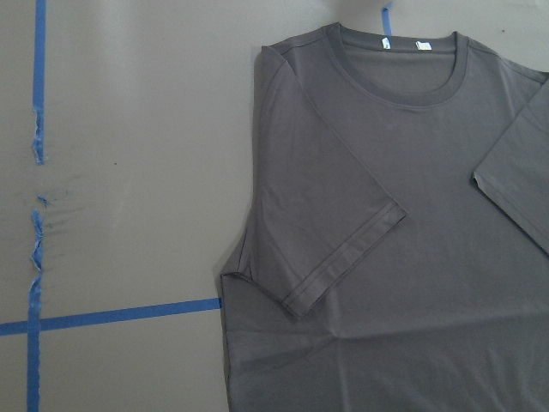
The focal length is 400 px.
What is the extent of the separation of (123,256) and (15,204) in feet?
0.35

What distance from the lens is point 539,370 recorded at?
42.7 cm

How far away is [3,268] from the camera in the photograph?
13.41 inches

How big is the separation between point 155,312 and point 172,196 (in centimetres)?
11.0

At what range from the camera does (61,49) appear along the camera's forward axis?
0.41 metres

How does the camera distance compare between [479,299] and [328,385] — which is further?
[479,299]

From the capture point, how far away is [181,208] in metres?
0.39

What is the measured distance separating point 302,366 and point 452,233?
225 mm

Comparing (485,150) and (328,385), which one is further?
(485,150)

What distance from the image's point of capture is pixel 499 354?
1.383 feet

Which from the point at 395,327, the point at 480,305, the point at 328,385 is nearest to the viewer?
the point at 328,385

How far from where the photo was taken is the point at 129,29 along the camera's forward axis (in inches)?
16.84

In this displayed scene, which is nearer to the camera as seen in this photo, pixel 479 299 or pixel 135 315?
pixel 135 315

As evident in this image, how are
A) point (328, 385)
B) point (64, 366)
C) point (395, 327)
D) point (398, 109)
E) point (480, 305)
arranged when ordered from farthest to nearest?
point (398, 109) > point (480, 305) > point (395, 327) > point (328, 385) > point (64, 366)

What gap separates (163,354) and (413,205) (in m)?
0.30

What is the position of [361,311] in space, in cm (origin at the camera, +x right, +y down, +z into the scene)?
(8.7, 10.3, 40.0)

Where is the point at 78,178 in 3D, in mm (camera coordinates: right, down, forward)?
(-185, -28, 375)

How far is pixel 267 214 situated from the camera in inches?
16.04

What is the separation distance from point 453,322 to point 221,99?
1.121 ft

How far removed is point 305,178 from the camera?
0.43 meters

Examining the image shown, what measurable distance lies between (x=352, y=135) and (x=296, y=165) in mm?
80

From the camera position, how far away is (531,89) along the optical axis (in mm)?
540

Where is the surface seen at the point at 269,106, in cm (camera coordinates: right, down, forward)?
(-0.6, -11.2, 44.1)
